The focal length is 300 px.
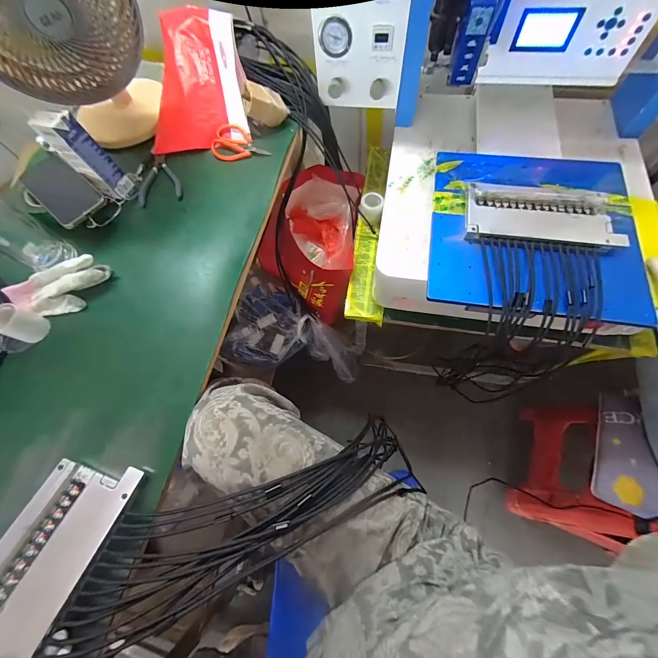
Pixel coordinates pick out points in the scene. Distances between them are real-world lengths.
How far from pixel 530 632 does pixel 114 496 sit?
15.58 inches

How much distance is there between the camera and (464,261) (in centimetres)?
46.0

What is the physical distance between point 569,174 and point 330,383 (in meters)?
0.788

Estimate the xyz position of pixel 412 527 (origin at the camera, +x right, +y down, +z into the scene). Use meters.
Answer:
(0.109, 0.257, 0.399)

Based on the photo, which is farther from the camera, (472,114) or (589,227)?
(472,114)

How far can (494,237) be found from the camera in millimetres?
452

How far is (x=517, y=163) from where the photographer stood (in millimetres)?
527

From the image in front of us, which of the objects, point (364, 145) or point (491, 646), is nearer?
point (491, 646)

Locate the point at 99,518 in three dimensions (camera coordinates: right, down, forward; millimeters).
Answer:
(-255, 210, 342)

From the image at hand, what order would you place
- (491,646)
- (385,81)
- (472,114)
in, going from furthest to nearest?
(472,114), (385,81), (491,646)

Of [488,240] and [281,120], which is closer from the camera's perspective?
[488,240]

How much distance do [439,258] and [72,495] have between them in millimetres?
562

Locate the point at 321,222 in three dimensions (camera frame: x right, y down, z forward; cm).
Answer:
(-1.8, -27.8, 78.3)

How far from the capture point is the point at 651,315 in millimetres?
402

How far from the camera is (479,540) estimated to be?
39.3cm

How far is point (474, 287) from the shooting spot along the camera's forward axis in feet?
1.450

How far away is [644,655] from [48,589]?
47.8 centimetres

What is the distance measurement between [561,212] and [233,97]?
59.5cm

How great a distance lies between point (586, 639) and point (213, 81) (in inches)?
31.83

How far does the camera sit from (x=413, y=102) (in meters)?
0.587

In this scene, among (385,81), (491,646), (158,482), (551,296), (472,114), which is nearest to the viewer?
(491,646)

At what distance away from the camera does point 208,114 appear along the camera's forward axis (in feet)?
1.837

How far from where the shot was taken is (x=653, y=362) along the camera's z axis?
57.1 cm
